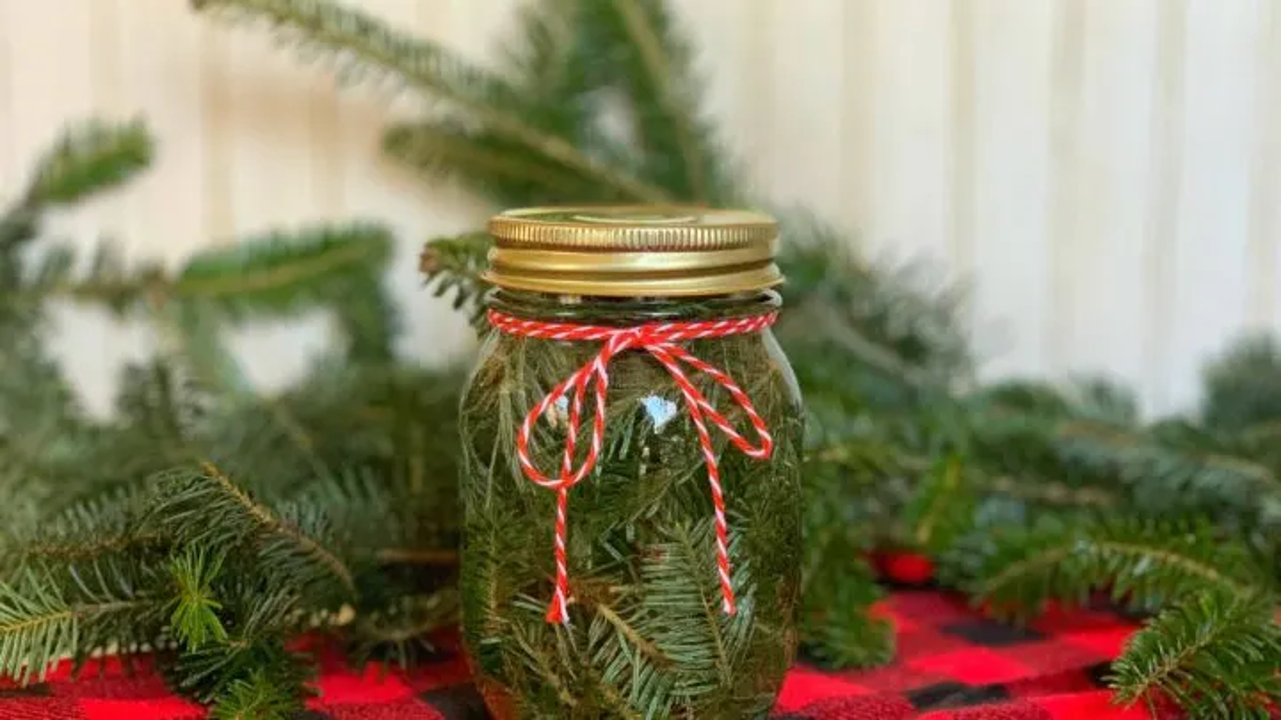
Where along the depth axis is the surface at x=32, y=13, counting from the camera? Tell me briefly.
Close to 73.2 centimeters.

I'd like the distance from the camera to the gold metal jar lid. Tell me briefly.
50.5 centimeters from the camera.

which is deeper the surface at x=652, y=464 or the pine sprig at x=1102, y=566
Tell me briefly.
The pine sprig at x=1102, y=566, I'd say.

